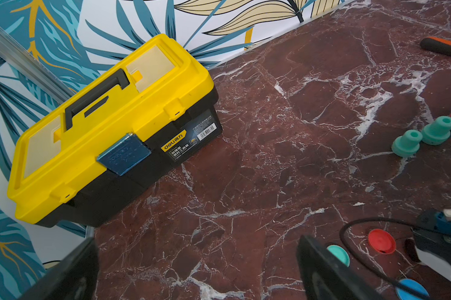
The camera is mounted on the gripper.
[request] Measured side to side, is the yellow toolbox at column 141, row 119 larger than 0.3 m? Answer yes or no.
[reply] no
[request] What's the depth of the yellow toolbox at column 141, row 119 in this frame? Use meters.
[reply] approximately 0.309 m
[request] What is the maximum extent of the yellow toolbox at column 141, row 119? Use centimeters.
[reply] approximately 35.3 cm
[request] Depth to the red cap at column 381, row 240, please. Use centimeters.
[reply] approximately 26.0 cm
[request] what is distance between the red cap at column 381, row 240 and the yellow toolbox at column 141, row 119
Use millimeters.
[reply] approximately 356 mm
